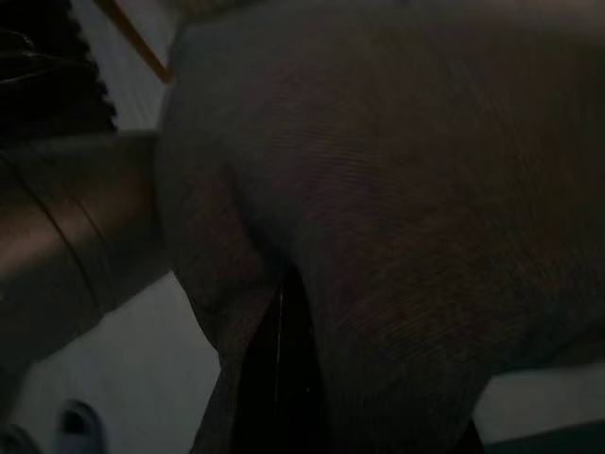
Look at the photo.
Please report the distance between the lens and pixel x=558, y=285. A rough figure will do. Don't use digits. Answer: sixty-seven millimetres
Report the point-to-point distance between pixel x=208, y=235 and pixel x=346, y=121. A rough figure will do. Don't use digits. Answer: sixty millimetres
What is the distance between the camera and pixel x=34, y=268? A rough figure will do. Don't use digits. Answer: one hundred fifty millimetres
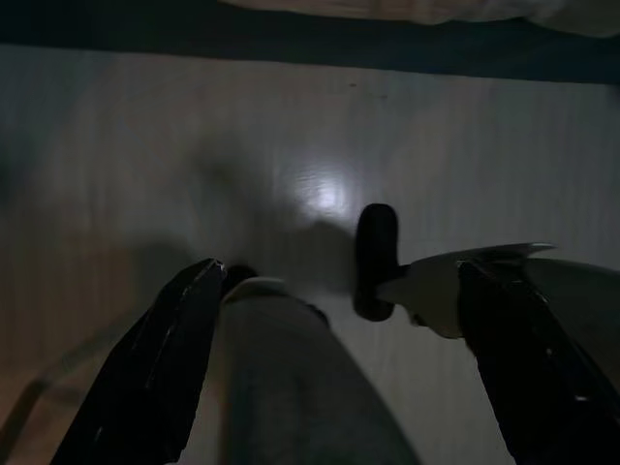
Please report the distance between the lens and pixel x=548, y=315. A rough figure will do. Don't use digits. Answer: seventy-eight millimetres
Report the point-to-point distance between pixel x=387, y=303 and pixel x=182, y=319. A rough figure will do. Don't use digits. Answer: five hundred eighty-two millimetres
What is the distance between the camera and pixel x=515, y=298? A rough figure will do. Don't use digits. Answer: eighty-two millimetres
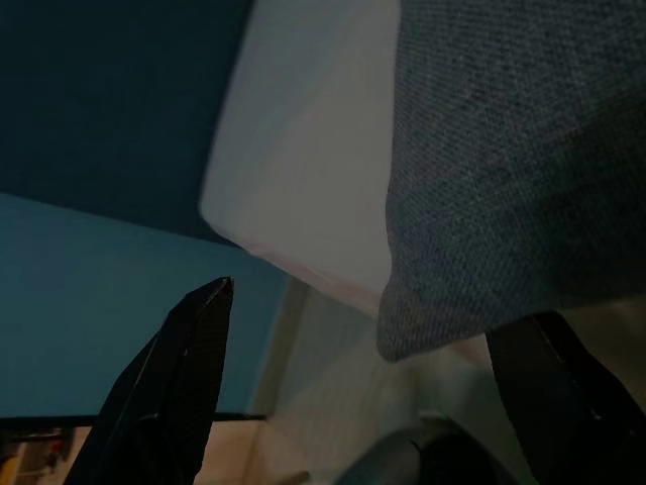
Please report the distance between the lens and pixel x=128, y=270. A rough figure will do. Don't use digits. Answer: eight hundred sixty-nine millimetres
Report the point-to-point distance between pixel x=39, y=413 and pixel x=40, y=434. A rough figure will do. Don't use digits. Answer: forty-eight millimetres
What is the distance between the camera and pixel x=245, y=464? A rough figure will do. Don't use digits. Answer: one thousand sixty-five millimetres
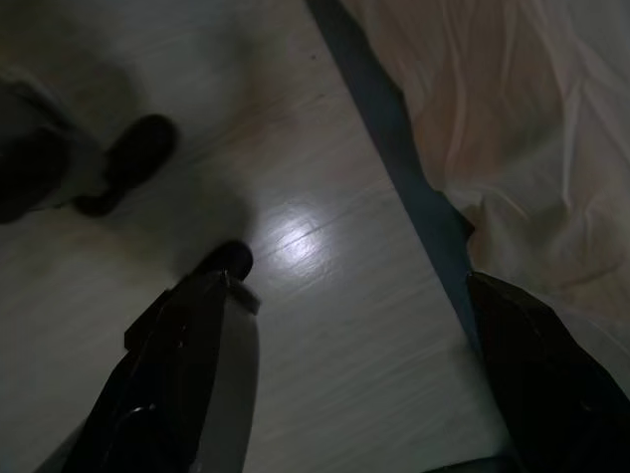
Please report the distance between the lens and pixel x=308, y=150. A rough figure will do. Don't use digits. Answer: six hundred forty-five millimetres
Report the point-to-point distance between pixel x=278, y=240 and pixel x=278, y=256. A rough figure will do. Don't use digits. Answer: twenty-six millimetres
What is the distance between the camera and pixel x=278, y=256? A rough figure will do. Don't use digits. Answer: six hundred fifty-three millimetres
